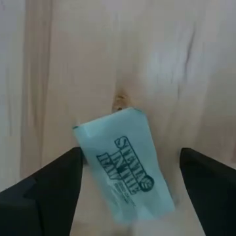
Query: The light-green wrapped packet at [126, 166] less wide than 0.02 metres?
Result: no
